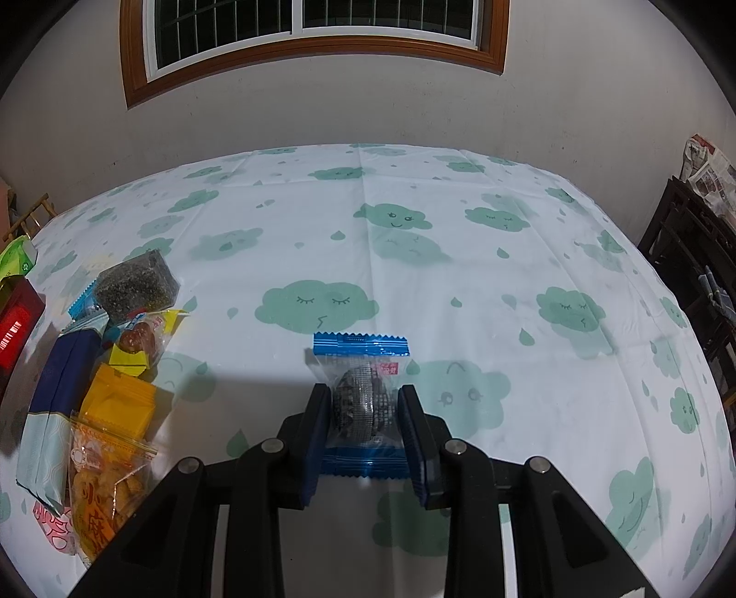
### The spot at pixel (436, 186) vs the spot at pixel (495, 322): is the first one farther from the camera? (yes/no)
yes

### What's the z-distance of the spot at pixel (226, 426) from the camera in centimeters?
11.8

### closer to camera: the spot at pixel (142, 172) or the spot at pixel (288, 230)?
spot at pixel (288, 230)

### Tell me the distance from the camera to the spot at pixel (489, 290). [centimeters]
17.9

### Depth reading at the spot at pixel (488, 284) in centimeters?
18.4

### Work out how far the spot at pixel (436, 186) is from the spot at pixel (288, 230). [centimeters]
17.7

